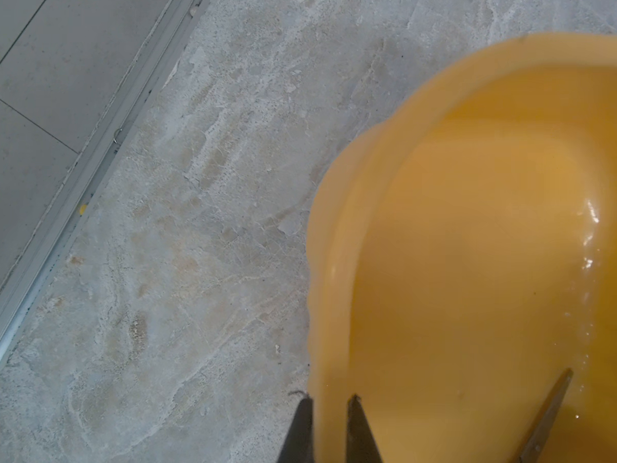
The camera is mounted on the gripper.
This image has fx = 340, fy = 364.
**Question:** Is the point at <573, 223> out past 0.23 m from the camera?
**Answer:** No

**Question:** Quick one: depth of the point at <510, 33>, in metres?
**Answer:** ~0.265 m

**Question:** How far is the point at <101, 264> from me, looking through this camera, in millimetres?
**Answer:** ~255 mm

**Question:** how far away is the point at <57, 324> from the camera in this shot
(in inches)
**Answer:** ~9.7 in

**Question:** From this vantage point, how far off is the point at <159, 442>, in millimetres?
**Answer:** ~220 mm

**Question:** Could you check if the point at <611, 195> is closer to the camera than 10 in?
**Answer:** Yes

